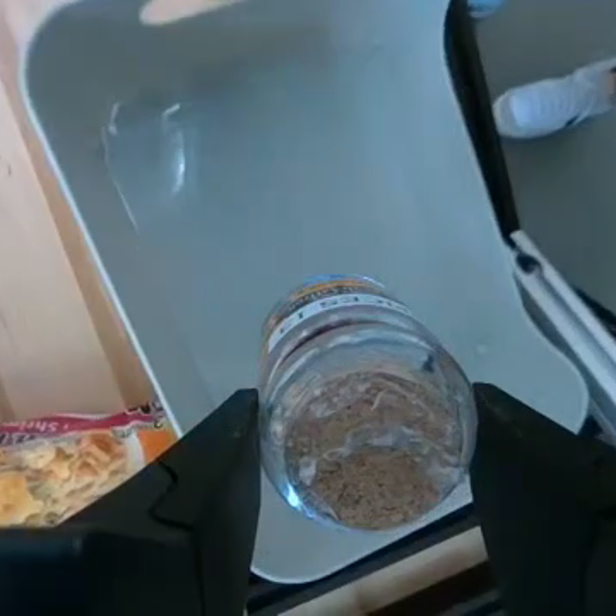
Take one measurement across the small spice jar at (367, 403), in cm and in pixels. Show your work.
Real size ≈ 3.5 cm
Endpoints: (262, 403), (473, 403)
Size in the image = 473 - 262 = 211 px
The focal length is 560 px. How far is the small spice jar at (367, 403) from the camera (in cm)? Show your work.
Distance = focal length * real size / size in the image = 560 * 3.5 / 211 = 9.3 cm
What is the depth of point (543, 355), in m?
0.221
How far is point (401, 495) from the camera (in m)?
0.091
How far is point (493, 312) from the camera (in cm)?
22.5
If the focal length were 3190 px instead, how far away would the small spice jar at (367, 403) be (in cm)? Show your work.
Distance = focal length * real size / size in the image = 3190 * 3.5 / 211 = 52.9 cm
